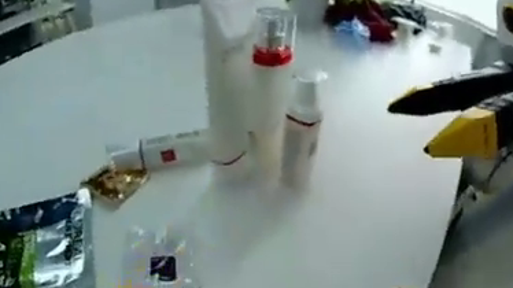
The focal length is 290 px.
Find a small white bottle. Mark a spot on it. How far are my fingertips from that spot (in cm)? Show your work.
Where the fingertips would meet: at (263, 282), depth ≈ 12.4 cm
Small white bottle: at (303, 120), depth ≈ 24.8 cm
Ahead = object depth - fingertip depth = 24.8 - 12.4 = 12.4 cm
Right of the fingertips ≈ 3.3 cm
Down from the fingertips ≈ -9.4 cm
Total distance = sqrt(ahead^2 + right^2 + down^2) = sqrt(12.4^2 + 3.3^2 + (-9.4)^2) = 15.9 cm
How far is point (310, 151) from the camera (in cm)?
27.2
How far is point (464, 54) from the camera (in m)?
1.090
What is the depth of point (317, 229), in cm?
26.6
